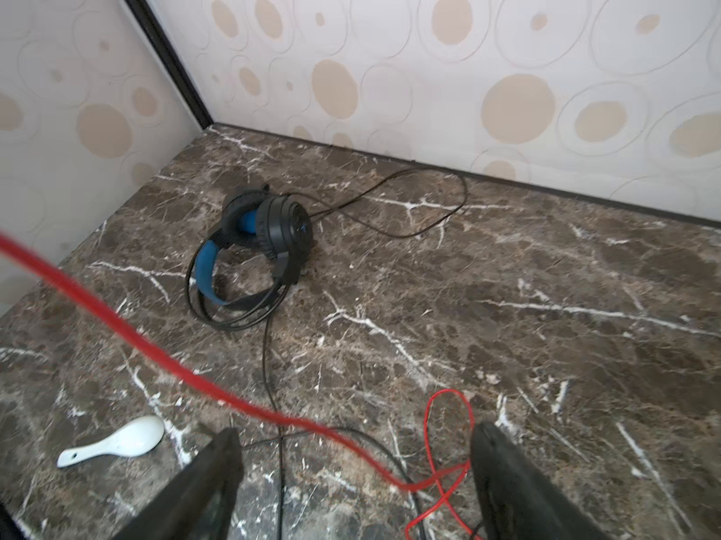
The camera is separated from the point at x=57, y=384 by 45.6 cm.
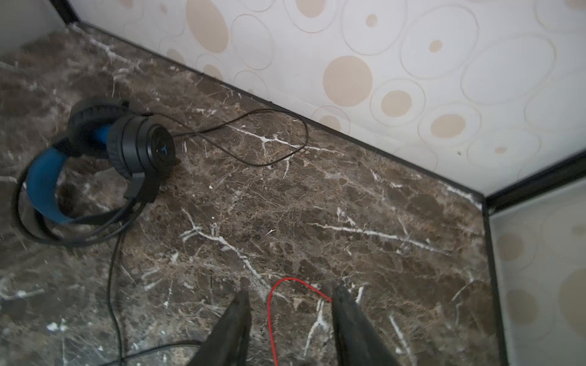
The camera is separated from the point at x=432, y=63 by 35.1 cm.
